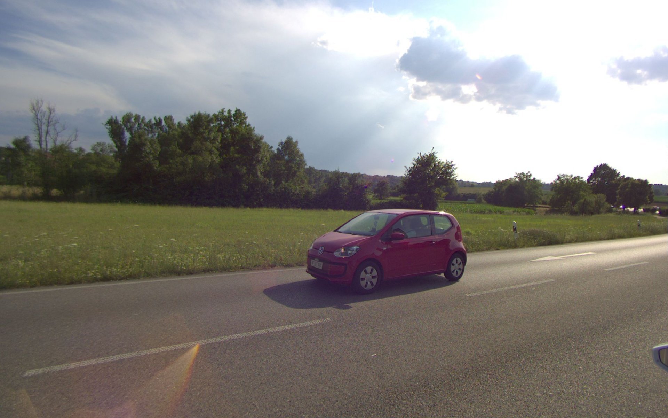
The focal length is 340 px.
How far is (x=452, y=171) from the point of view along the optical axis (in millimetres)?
52359

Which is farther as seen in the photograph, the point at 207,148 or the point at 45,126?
the point at 45,126

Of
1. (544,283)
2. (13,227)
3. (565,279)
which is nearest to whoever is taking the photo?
(544,283)

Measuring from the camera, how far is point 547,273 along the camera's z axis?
322 inches

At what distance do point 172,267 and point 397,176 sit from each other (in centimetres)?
5083

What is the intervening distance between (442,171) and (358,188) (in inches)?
558

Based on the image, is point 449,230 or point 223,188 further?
point 223,188

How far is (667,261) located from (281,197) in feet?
124

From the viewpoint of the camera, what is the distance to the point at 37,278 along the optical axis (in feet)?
20.5

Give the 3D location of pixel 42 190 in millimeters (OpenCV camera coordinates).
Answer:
(-28918, -2017, 33747)

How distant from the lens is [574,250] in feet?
41.2

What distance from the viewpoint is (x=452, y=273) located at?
307 inches

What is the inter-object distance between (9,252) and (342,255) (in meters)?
7.28

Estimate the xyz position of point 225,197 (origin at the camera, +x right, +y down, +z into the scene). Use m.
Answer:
(-13.28, -1.61, 40.97)

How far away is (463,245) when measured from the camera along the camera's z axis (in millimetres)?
7473

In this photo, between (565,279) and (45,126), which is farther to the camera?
(45,126)

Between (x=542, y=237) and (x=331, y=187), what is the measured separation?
31952 mm

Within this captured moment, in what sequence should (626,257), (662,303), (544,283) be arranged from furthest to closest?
(626,257), (544,283), (662,303)

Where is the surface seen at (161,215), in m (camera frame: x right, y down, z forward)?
(-8.91, 0.17, 17.41)

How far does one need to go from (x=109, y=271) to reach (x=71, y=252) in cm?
116

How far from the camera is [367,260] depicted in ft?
20.7

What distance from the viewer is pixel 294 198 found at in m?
44.7

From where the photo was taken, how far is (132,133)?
37.8 metres
